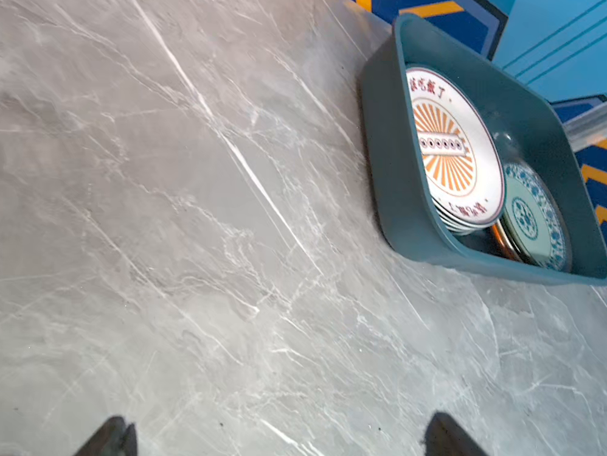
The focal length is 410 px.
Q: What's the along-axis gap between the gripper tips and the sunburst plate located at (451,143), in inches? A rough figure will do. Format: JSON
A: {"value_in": 15}
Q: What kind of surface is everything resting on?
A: It is a grey, marble-look surface with white veins.
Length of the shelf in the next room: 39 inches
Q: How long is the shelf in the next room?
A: 39 inches
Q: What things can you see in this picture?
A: A teal bin holding several round patterned plates or dishes, a pale object at its right edge, some blue and yellow patterned material behind it, and two dark gripper tips.
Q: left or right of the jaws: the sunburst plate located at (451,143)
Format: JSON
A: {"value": "right"}
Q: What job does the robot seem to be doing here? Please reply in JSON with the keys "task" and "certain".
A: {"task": "possibly taking round dishes out of a bin or putting them in", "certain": false}
